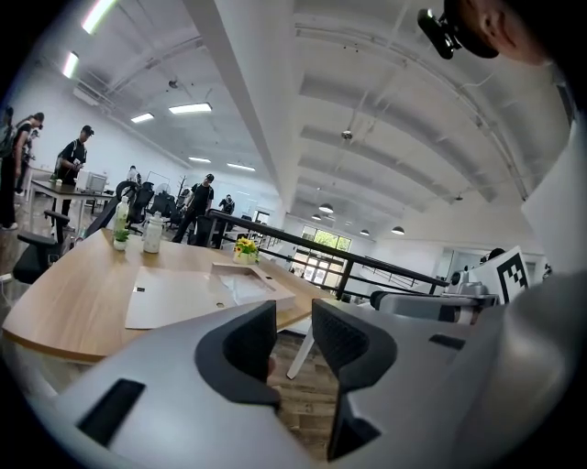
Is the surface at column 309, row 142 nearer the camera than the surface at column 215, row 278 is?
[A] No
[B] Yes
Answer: A
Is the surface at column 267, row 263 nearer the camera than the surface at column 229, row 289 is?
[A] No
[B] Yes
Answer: A
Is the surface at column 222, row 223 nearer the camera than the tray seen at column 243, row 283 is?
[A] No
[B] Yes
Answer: A
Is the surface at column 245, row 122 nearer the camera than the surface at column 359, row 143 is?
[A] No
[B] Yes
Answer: B
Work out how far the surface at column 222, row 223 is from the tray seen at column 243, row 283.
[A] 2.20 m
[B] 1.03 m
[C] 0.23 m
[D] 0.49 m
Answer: B
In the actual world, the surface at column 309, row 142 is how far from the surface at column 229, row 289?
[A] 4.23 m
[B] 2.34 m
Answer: A
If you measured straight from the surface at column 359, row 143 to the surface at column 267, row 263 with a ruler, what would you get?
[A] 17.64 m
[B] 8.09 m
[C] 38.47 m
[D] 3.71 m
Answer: D
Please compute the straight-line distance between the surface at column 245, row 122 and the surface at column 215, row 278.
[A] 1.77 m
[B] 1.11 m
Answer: A
